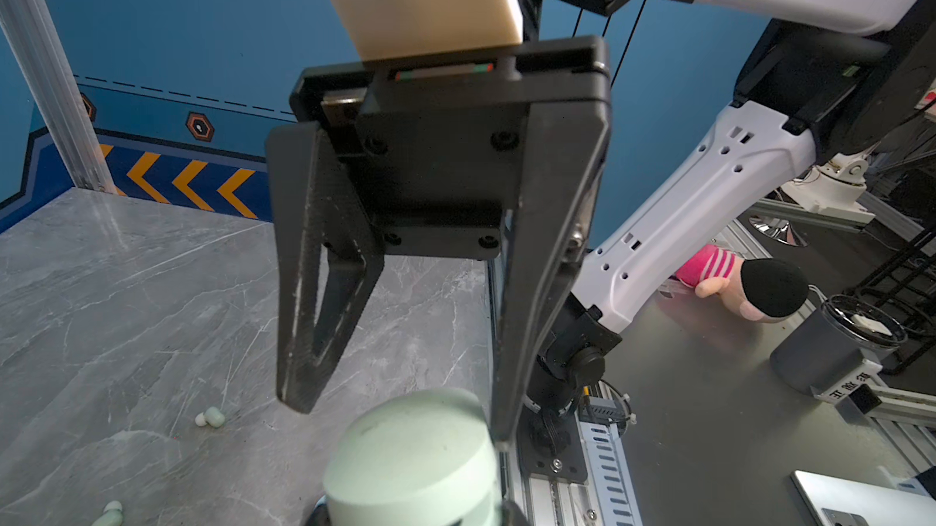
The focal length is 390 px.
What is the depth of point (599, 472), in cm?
42.4
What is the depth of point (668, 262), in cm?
34.2
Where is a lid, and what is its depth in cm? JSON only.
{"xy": [413, 466], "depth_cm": 8.2}
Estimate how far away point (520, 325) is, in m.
0.09
